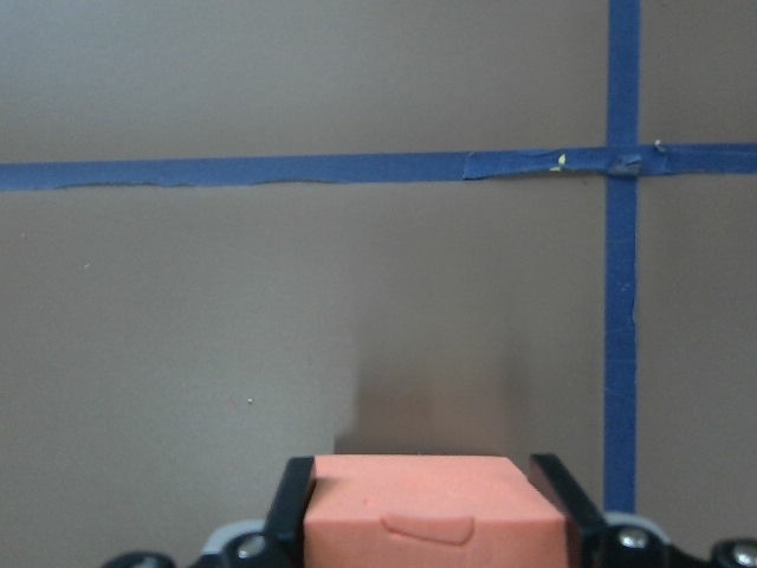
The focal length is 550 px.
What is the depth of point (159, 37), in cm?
19.4
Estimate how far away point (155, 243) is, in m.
0.19
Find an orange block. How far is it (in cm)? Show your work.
Position in the image: (382, 511)
Edges: (306, 511), (557, 511)
Apparent span = 557 - 306 = 251 px
Real span: about 5.8 cm
Distance = focal length * real span / apparent span = 550 * 5.8 / 251 = 12.7 cm
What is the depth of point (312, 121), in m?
0.19
